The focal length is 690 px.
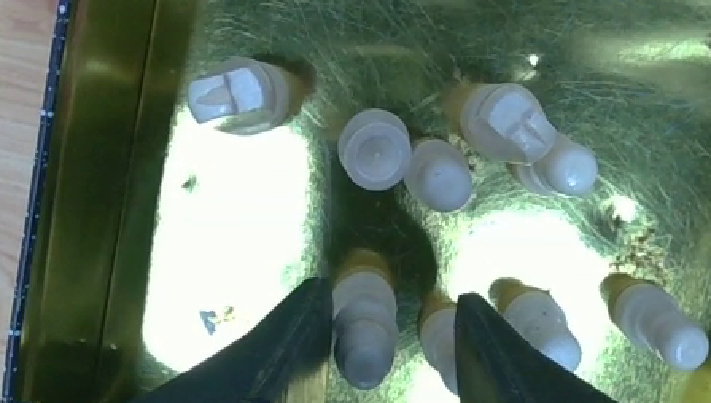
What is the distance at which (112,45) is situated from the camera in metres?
0.146

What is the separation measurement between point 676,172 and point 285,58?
10.3 cm

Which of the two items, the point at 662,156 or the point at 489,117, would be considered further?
the point at 662,156

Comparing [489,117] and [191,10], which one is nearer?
[489,117]

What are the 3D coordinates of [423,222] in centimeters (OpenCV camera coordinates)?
(1.8, 0.5, 17.5)

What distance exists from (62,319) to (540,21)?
0.130 m

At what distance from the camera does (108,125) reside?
154 millimetres

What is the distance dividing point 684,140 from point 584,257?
0.128ft

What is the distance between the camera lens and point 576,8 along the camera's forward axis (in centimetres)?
16.6

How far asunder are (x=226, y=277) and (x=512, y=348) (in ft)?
0.306

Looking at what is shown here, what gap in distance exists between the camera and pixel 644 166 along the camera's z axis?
0.563 ft

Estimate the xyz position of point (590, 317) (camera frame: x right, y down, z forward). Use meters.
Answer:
(0.062, 0.031, 0.178)

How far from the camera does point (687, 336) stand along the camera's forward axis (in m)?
0.149

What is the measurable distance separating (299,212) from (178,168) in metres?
0.032

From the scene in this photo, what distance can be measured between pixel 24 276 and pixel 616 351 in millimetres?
142

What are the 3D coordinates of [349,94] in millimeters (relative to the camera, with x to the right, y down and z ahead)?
(-1, -26, 170)

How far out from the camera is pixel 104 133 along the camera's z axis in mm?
152

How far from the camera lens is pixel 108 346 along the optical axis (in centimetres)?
17.8

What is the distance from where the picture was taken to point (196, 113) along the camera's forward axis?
13.3 cm

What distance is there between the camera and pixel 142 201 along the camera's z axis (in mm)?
174

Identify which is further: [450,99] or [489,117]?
[450,99]
